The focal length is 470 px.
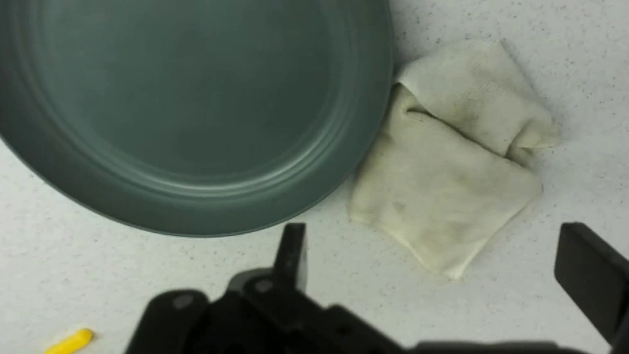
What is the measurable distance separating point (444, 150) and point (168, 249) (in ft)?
0.78

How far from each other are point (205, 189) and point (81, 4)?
0.14m

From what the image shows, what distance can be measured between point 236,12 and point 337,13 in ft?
0.21

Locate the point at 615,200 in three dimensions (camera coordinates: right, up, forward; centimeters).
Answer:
(25.7, -2.0, 38.5)

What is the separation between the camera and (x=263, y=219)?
1.136 feet

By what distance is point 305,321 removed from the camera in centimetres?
9.4

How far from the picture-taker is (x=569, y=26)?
1.012 ft

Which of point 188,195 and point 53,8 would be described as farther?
point 188,195

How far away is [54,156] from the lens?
13.13 inches

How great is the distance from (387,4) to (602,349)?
44.6cm

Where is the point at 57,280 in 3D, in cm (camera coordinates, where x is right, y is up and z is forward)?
(-21.6, -8.8, 40.5)

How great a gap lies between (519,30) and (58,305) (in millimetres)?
435

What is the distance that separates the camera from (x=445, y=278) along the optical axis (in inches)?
16.64

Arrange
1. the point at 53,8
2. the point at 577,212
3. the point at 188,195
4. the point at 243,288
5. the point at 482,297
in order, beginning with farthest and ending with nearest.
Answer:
1. the point at 482,297
2. the point at 577,212
3. the point at 188,195
4. the point at 53,8
5. the point at 243,288

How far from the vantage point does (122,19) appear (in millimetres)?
296

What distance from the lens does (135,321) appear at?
0.43m

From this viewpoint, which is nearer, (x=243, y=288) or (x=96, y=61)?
(x=243, y=288)

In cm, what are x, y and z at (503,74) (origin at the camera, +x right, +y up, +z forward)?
(12.9, 7.0, 31.1)

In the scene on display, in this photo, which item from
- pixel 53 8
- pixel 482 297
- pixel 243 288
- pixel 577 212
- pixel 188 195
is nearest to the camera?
pixel 243 288

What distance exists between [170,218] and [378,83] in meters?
0.18

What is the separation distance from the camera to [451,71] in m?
0.30

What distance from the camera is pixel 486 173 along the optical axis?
34.2 centimetres

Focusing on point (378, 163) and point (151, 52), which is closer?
point (151, 52)
